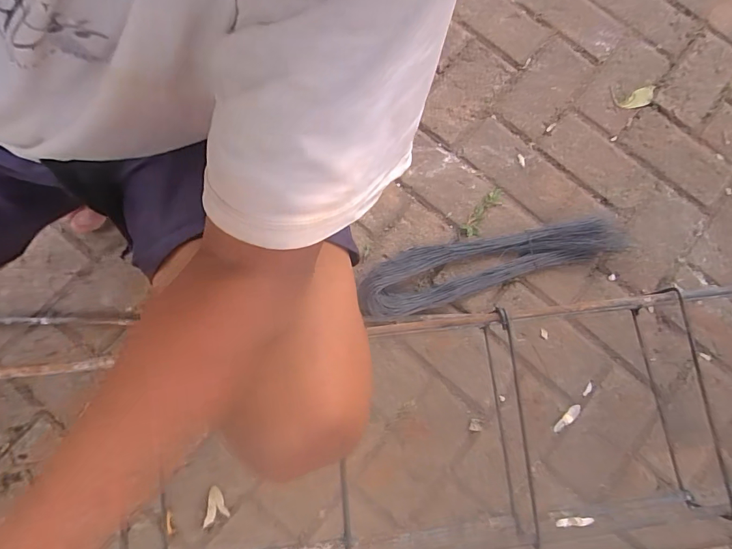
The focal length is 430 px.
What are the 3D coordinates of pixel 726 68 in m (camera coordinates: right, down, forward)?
(0.610, -0.347, 0.703)

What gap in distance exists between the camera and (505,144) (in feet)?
2.383

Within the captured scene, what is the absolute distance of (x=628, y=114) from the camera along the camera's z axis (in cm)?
71.7

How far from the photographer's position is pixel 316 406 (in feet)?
0.958

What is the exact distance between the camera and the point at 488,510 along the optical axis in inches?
24.30

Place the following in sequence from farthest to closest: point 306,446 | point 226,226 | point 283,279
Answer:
point 306,446 > point 283,279 > point 226,226

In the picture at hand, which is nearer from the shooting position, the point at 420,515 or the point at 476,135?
the point at 420,515

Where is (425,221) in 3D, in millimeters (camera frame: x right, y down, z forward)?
(102, -89, 718)

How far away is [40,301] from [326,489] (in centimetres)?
52.2

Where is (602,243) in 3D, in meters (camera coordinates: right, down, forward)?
(0.371, -0.048, 0.657)

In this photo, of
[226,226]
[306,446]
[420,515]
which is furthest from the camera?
[420,515]

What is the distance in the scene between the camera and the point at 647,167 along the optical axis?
707 millimetres

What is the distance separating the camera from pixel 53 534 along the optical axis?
21.0cm

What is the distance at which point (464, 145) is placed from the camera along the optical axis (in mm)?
739

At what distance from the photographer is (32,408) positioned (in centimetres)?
65.6

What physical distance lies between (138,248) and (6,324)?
1.541ft

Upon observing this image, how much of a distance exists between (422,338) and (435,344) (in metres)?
0.022

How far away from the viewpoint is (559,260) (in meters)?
0.679

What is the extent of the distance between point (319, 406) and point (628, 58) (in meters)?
0.799

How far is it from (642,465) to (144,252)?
72.9cm

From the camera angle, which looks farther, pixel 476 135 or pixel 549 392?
pixel 476 135

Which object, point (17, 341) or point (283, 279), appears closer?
point (283, 279)

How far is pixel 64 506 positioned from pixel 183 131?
0.249 m
